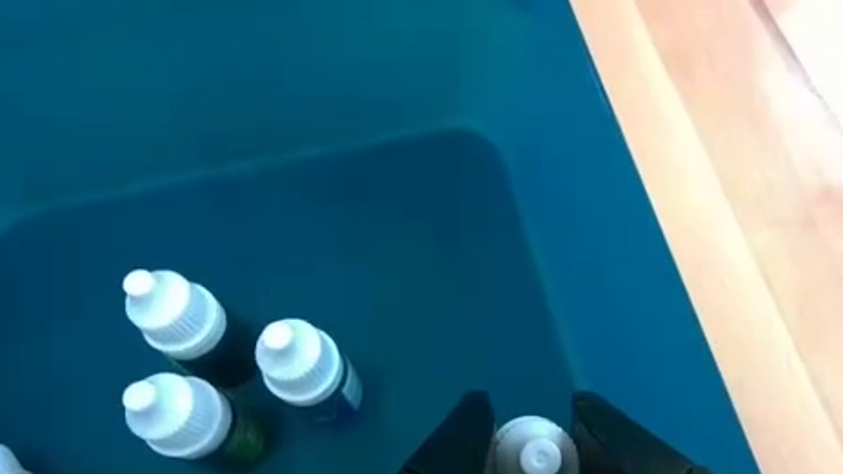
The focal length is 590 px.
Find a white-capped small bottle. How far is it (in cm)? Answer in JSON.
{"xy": [309, 373], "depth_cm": 12.7}
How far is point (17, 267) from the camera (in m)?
0.176
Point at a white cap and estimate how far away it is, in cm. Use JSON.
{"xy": [535, 445], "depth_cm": 10.0}
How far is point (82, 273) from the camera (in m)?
0.177
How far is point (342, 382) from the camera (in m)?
0.142
